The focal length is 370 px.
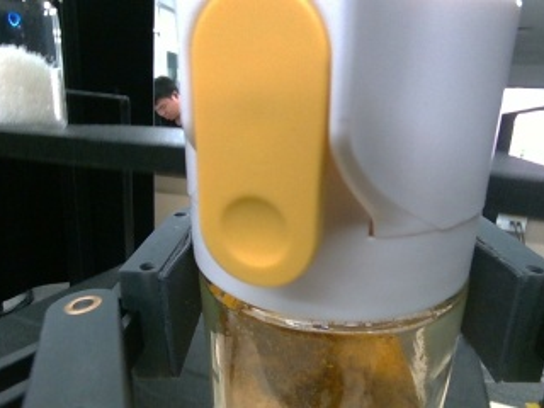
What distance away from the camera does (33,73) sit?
245mm

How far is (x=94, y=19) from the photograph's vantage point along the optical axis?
1312mm

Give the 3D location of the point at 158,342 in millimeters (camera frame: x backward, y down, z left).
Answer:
(-76, 28, 23)

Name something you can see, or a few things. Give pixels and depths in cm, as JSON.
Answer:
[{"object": "person", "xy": [167, 97], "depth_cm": 215.1}, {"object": "jar", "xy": [402, 170], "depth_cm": 5.4}]

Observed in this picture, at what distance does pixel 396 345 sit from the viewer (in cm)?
6.5

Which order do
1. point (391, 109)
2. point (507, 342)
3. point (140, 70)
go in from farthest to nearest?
point (140, 70), point (507, 342), point (391, 109)

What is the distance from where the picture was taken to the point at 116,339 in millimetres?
62

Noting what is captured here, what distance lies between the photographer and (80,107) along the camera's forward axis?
1.326m

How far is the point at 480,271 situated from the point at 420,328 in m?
0.023

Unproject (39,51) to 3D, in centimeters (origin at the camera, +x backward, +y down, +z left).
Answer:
(-24.6, -9.9, 15.1)

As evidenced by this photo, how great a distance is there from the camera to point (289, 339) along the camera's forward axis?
66 mm

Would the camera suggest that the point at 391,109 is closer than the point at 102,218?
Yes

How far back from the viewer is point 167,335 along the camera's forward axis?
2.99 inches

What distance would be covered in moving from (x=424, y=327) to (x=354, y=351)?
0.014 meters

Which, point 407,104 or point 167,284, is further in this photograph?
point 167,284

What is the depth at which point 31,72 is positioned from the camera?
0.244 metres

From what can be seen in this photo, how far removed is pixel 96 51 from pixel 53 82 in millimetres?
1260
